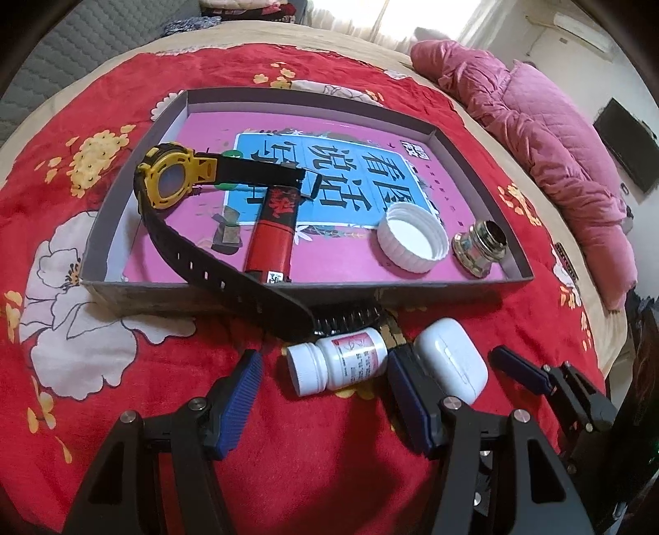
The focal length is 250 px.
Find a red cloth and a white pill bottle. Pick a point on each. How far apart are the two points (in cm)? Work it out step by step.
Red cloth: pixel (323, 463), depth ≈ 9.9 cm
White pill bottle: pixel (340, 361), depth ≈ 11.1 cm
Gap across the image ≈ 5.1 cm
Depth gap = 11.1 - 9.9 = 1.2 cm
Straight-line distance = √(gap across the image² + depth gap²) = √(5.1² + 1.2²) = 5.2 cm
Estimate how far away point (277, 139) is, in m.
0.194
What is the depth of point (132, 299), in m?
0.091
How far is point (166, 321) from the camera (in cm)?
10.6
